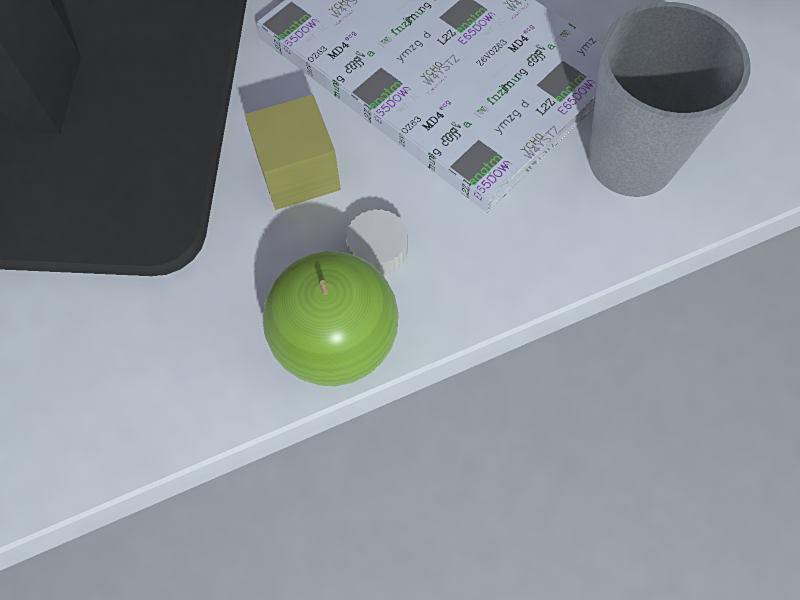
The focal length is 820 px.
Give the depth of the book at (x=449, y=78) relative to the camera.
Answer: That's 0.475 m.
Need depth of the cup at (x=665, y=77) from the camera.
Answer: The depth is 0.438 m.
Depth-wise, pixel (x=786, y=308) or the cube at (x=294, y=151): which comes first?
Answer: Going with the cube at (x=294, y=151).
I want the one farther from the camera, the cap at (x=378, y=240) or pixel (x=262, y=526).
Answer: Pixel (x=262, y=526) is farther.
Give me the range from the camera to pixel (x=400, y=301).
Answer: About 0.433 m from the camera.
What's the range from the camera to pixel (x=376, y=315)?
Answer: I'd estimate 0.374 m.
I want to know how far pixel (x=533, y=12) is from the camera.
Answer: About 0.494 m from the camera.
